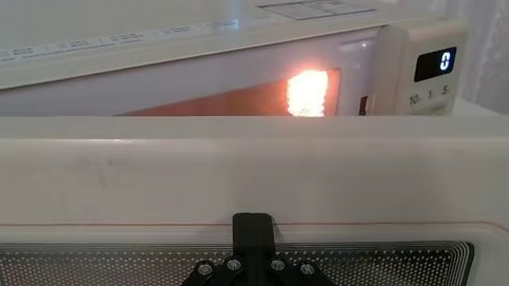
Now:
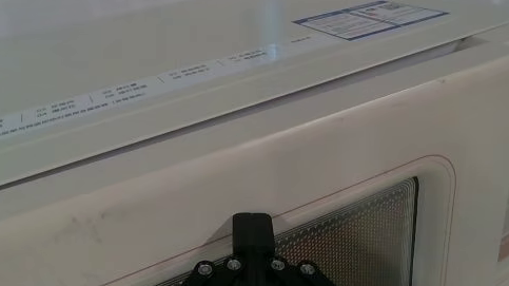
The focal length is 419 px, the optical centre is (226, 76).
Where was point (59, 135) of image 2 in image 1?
[81, 57]
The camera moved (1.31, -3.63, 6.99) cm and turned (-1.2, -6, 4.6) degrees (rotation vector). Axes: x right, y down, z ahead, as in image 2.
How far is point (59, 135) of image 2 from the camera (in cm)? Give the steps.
Match in image 1: (81, 57)
Lens distortion: small
Without the rotation = (81, 57) rotated by (1.2, 6, -4.6) degrees = (127, 59)
Parallax in y = 59 - 135 = -76 px
Pixels from centre = 59 - 76 = -17 px
Depth = (focal length * move down - pixels from centre * move ahead) / parallax = (419 * (-3.63) - (-17) * 6.99) / (-76) = (-1520.97 - (-118.83)) / (-76) = -1402.14 / (-76) = 18.4 cm
